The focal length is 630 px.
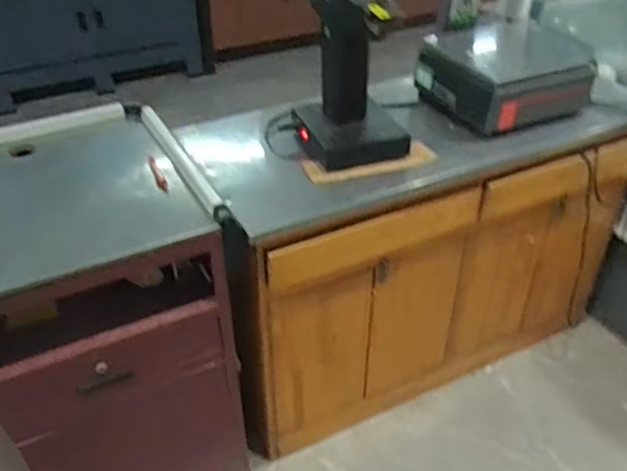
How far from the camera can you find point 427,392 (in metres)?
1.929

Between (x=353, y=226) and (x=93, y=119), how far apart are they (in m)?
0.709

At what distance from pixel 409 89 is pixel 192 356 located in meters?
1.099

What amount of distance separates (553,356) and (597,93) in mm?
847

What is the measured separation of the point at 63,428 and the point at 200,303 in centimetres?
39.6

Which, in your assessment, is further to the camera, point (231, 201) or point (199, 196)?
point (231, 201)

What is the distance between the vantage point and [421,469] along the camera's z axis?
5.535 ft

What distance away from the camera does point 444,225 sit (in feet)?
5.102

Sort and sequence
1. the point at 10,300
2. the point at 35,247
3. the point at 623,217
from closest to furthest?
the point at 10,300 → the point at 35,247 → the point at 623,217

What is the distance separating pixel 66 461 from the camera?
4.528 feet

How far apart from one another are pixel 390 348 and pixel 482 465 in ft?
1.357

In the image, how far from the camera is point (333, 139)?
4.723ft

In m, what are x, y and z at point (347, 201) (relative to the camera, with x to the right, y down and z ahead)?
(0.074, -0.073, 1.394)

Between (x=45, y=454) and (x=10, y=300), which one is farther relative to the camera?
(x=45, y=454)

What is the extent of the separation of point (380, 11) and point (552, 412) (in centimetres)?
130.4

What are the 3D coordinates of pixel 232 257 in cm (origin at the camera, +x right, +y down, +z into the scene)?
(-16.5, 4.5, 128.9)

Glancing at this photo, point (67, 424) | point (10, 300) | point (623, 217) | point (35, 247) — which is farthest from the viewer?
point (623, 217)

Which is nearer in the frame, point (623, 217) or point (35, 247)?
point (35, 247)

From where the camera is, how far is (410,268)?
1602 mm

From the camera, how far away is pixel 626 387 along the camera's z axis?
1.946 m

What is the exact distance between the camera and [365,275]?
154.2cm

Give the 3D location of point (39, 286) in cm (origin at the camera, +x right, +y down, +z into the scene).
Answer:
(-53.2, 9.9, 122.3)

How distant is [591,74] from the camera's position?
1.606 metres
